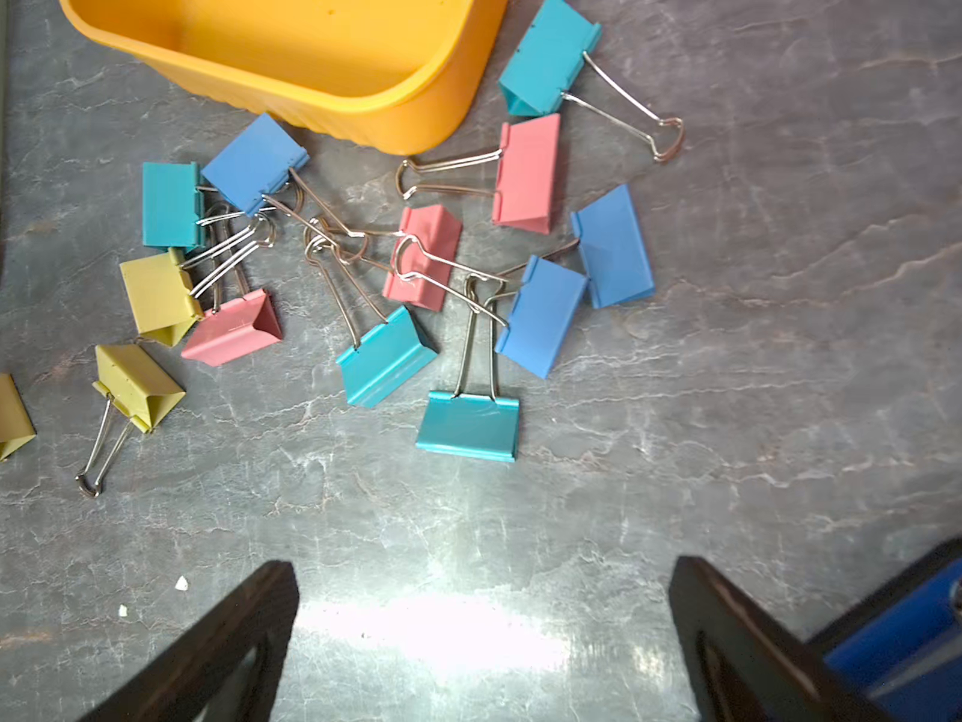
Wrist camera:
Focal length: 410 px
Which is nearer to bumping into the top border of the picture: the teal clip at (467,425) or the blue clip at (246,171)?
the blue clip

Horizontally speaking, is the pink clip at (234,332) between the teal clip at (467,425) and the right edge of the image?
no

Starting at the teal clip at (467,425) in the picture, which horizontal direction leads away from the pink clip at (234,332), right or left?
right

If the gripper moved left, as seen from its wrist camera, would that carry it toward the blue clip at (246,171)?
yes

